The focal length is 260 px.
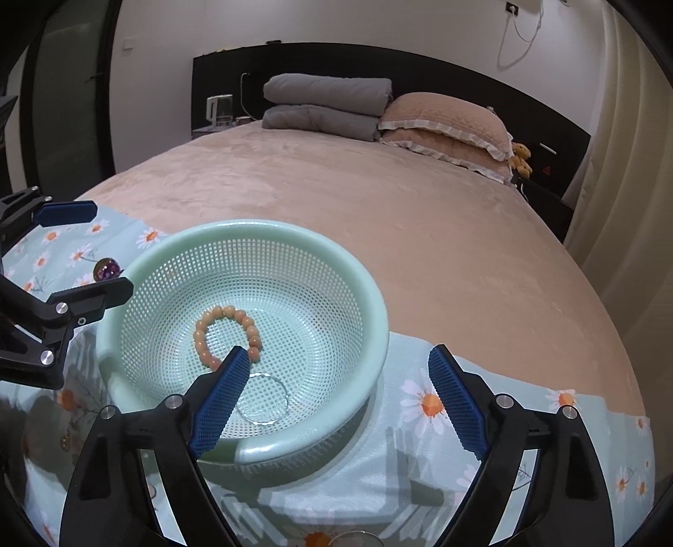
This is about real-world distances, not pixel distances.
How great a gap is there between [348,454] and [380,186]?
544 mm

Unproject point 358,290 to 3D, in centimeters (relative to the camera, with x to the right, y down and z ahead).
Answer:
(1.8, 0.8, 19.6)

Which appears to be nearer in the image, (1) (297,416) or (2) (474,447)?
(2) (474,447)

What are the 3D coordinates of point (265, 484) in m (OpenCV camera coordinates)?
(-0.049, 0.144, 0.136)

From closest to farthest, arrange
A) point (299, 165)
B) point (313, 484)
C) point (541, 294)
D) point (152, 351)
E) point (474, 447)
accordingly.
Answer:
point (474, 447) → point (313, 484) → point (152, 351) → point (541, 294) → point (299, 165)

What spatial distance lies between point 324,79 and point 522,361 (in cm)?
133.6

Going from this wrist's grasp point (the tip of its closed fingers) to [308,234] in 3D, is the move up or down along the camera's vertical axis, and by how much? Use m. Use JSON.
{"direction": "up", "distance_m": 0.078}

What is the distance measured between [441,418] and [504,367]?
0.348 feet

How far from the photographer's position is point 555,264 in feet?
1.457

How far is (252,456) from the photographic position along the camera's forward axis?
0.303ft

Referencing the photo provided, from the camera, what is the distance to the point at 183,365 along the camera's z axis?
0.620 feet

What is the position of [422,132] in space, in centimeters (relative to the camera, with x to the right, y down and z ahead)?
(41.3, -70.3, 103.8)

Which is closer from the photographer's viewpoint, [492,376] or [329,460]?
[329,460]

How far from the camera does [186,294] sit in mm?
225

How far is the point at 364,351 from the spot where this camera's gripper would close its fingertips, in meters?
0.029

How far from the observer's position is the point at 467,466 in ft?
0.479

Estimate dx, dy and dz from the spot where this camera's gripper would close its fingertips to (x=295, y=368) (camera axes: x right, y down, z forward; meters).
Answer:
(-0.035, 0.039, 0.082)

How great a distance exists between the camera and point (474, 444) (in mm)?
63

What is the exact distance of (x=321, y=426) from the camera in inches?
4.30

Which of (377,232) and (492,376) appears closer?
(492,376)

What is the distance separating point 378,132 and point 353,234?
3.244 ft

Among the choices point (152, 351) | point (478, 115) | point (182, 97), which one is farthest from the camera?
point (182, 97)

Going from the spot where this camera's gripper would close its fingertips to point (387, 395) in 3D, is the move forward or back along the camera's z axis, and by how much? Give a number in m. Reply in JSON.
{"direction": "forward", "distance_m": 0.066}

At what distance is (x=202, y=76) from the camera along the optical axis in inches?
55.58

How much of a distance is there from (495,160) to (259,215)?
1123 millimetres

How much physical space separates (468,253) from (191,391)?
1.398 ft

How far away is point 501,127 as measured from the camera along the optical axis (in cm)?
91.7
